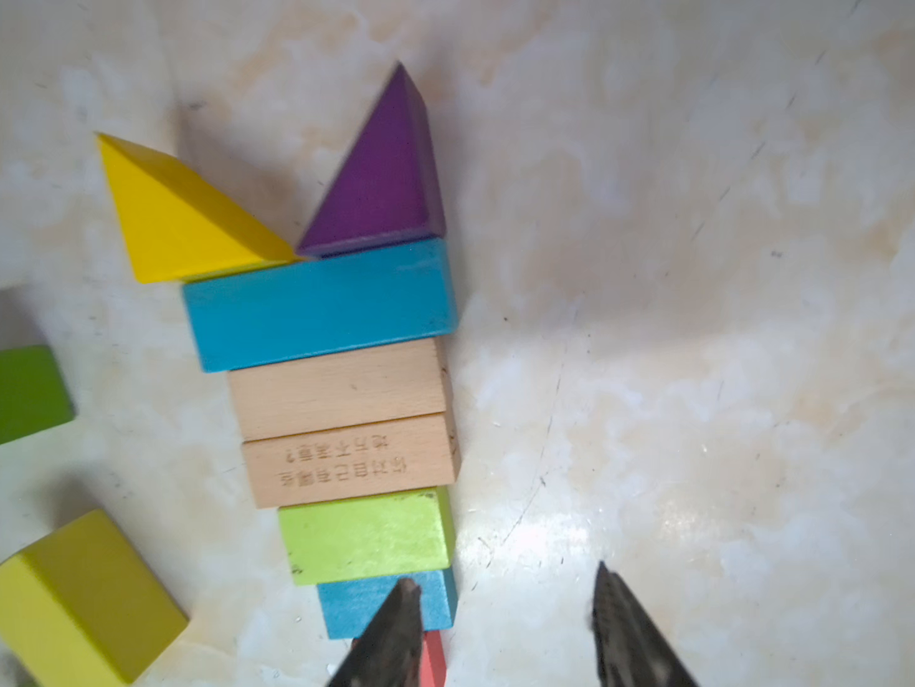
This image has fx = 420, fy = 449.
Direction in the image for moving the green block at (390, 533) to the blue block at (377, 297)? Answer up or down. up
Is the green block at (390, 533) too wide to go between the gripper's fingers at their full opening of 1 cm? yes
